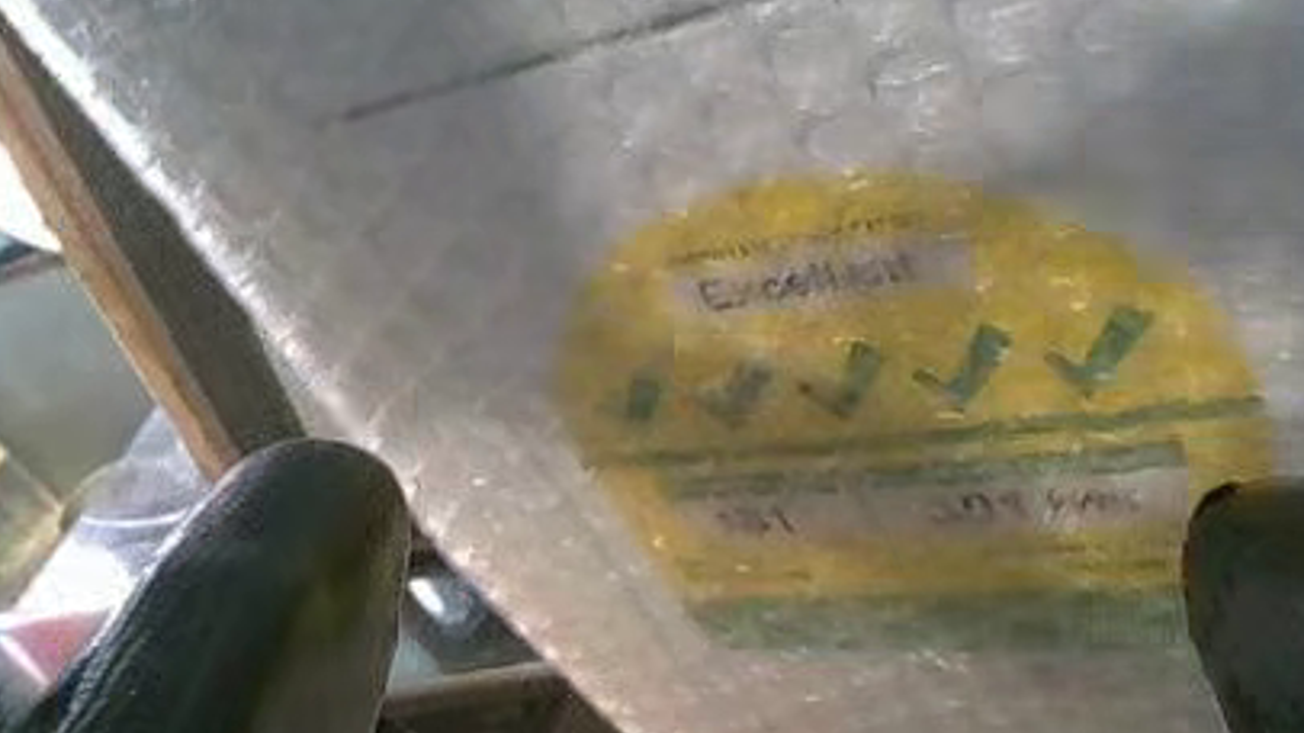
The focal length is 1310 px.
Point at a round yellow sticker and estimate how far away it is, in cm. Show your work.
Location: (916, 419)
Edge pixels: (564, 415), (1261, 395)
Size in pixels = √((1261 - 564)² + (415 - 395)²) = 697 px
Real size ≈ 8.0 cm
Depth = focal length · real size / size in pixels = 1310 · 8.0 / 697 = 15.0 cm
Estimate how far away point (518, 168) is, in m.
0.137
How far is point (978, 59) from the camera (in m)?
0.114
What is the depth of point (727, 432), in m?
0.157
